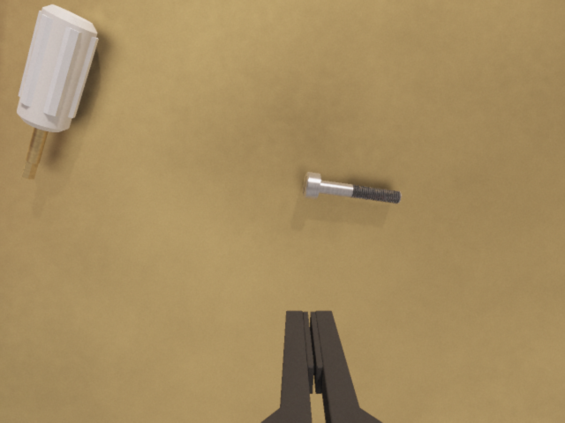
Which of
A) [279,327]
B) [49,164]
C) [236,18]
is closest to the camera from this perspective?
[236,18]

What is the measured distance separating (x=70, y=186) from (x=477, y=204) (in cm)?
24.6

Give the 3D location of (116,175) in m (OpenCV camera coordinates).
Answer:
(-0.097, -0.021, 0.207)

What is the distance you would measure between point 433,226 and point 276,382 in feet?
0.52

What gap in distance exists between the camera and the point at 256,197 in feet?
0.70

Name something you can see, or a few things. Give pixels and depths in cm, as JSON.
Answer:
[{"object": "bolt", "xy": [346, 190], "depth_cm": 20.2}, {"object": "screwdriver", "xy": [54, 77], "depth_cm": 16.6}]

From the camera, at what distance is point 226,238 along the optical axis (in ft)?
0.73

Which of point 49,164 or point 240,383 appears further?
point 240,383

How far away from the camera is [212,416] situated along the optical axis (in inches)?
10.77

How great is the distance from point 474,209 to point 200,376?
22.1 centimetres

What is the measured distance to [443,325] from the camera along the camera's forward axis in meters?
0.25

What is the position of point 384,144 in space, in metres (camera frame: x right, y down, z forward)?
(0.059, -0.039, 0.205)

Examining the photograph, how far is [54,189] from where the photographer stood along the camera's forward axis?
20.9cm

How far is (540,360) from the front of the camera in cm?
26.5

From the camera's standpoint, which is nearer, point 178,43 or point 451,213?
point 178,43

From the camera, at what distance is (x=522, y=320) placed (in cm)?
25.1

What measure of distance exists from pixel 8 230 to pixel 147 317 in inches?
3.95

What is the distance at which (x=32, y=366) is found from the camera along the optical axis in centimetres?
25.2
